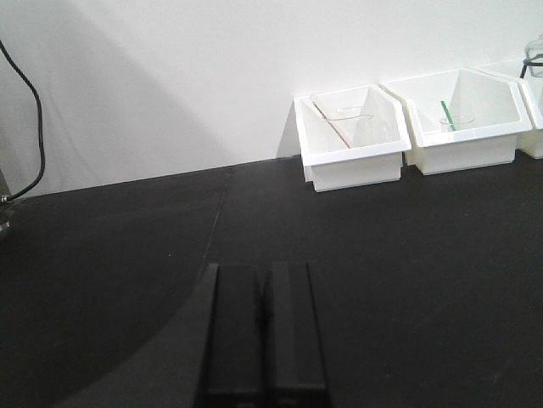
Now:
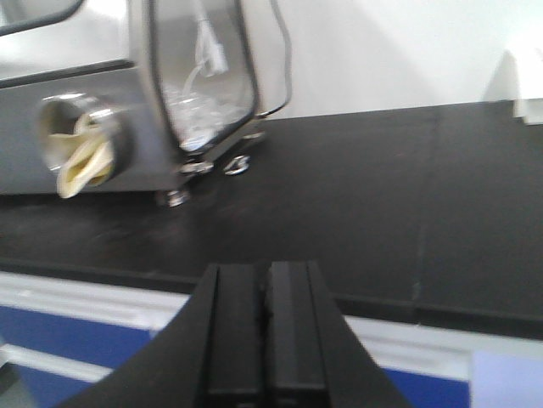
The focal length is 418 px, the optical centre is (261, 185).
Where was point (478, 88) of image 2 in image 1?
[273, 143]
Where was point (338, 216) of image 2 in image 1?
out of view
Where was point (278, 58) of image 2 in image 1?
[30, 118]
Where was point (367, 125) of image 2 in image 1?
[149, 201]
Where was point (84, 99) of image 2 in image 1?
out of view
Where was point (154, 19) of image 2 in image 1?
out of view
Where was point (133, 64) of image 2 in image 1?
out of view
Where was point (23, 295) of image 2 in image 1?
out of view
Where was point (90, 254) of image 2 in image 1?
out of view
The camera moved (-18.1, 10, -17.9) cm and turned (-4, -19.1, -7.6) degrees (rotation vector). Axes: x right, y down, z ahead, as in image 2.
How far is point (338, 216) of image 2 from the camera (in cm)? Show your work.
Same point in image 1: out of view, so can't triangulate
Estimated depth ≈ 56.2 cm
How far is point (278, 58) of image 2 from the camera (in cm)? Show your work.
Same point in image 1: (30, 118)
Lens distortion: small
With the camera's turn undone = (30, 118) rotated by (4, 19.1, 7.6) degrees = (198, 78)
Disparity in x = 198 - 278 = -80 px
Pixels from centre = 198 - 261 = -63 px
Depth = (focal length × move right - pixels from centre × move ahead) / disparity = (418 × (-18.1) - (-63) × (-17.9)) / (-80) = (-7565.8 - 1127.7) / (-80) = -8693.5 / (-80) = 108.7 cm
